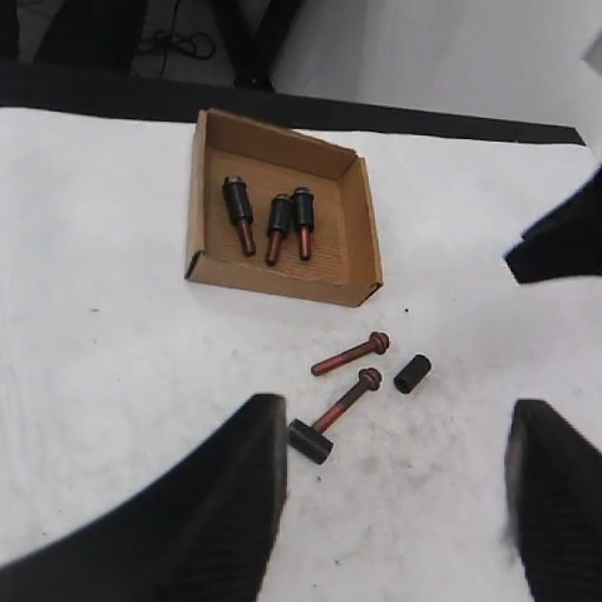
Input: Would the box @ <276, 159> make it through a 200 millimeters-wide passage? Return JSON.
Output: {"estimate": true}
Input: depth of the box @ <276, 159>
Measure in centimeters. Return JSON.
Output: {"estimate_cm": 58.0}
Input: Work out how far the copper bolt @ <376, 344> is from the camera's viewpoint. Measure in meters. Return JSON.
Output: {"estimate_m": 0.514}
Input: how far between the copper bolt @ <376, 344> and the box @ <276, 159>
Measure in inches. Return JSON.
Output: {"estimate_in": 8.0}
